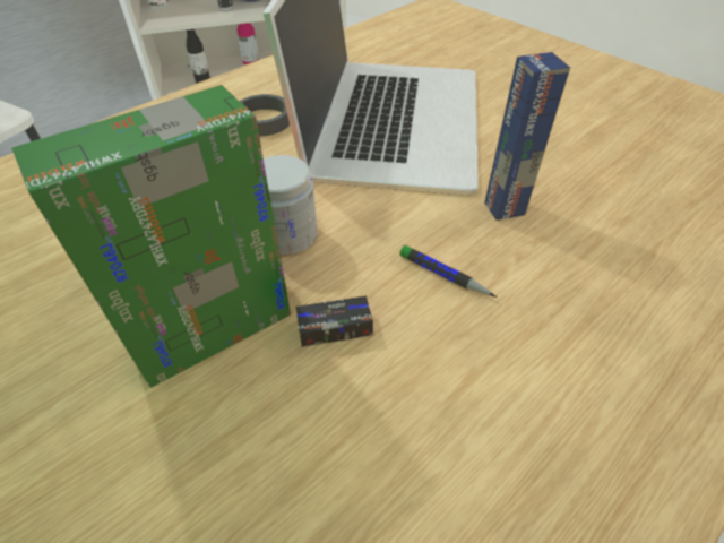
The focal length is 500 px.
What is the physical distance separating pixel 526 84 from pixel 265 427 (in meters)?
0.436

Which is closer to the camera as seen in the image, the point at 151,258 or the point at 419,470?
the point at 151,258

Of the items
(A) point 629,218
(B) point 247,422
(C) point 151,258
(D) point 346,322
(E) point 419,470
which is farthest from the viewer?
(A) point 629,218

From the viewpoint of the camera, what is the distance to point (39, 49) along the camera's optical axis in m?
1.891

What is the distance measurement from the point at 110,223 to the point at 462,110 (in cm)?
62.6

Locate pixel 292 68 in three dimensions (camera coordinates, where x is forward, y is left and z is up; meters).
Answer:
(0.629, 0.087, 0.255)

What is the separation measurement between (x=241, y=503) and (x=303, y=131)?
466 millimetres

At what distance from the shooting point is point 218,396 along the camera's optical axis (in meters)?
0.488

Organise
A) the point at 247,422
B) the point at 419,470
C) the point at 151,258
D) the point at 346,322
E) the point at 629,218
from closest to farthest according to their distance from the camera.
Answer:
the point at 151,258 < the point at 419,470 < the point at 247,422 < the point at 346,322 < the point at 629,218

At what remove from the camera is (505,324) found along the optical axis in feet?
1.789

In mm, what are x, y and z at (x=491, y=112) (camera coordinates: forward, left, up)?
(845, -219, 268)

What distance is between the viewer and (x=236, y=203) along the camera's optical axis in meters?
0.415

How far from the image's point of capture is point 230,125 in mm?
368

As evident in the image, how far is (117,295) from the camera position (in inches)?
15.84

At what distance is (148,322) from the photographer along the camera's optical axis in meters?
0.440

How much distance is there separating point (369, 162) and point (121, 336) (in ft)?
1.402

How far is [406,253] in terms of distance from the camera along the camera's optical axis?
602 millimetres

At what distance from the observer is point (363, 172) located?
71.3cm

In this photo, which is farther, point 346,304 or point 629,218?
point 629,218

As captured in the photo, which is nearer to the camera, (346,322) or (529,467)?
(529,467)

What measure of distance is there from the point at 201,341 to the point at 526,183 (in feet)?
1.392

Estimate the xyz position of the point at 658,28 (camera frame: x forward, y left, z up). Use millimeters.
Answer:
(2348, -1392, 1138)

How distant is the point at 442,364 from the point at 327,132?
0.436 metres
